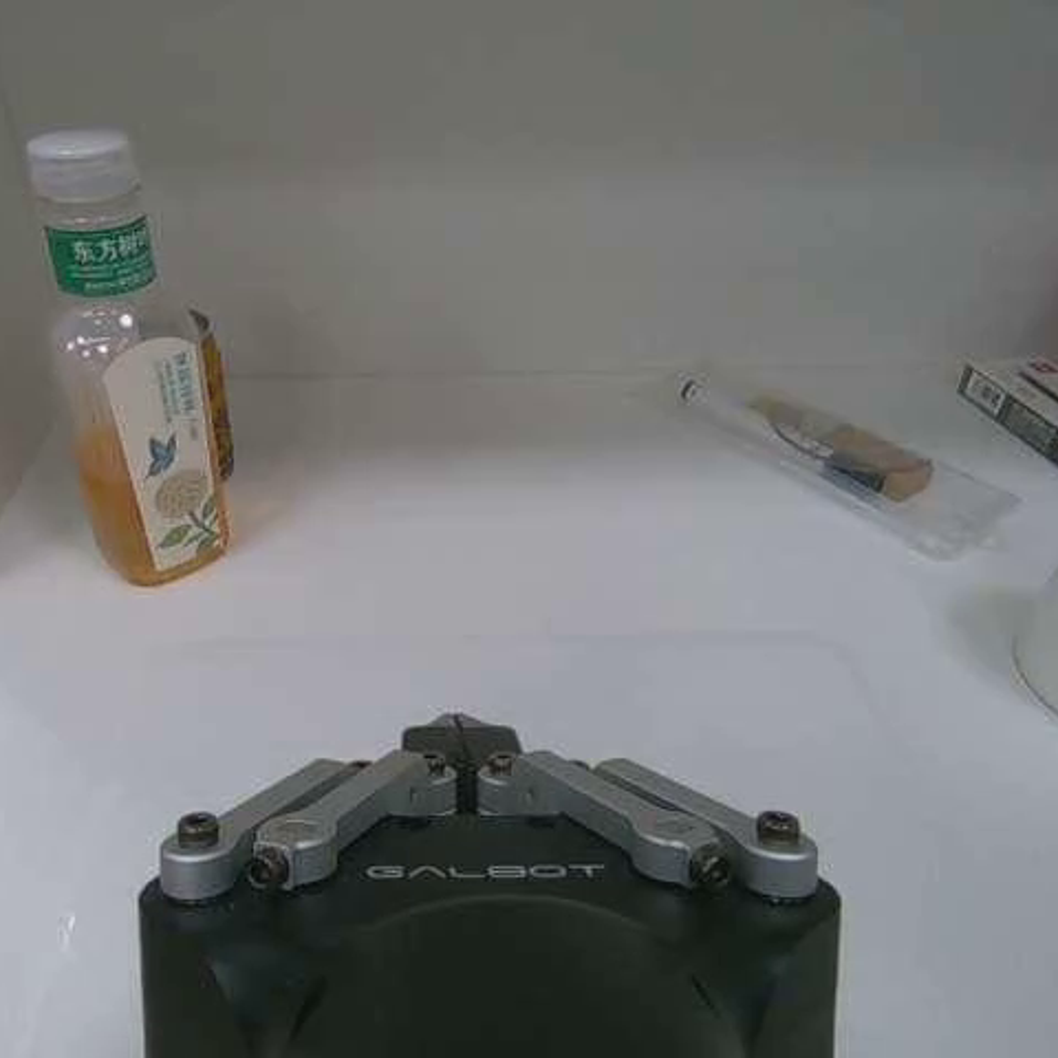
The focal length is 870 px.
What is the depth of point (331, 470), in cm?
48.1
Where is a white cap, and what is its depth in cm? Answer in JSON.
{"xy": [73, 164], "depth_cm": 30.2}
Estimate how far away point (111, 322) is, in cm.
33.0
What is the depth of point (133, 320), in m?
0.333
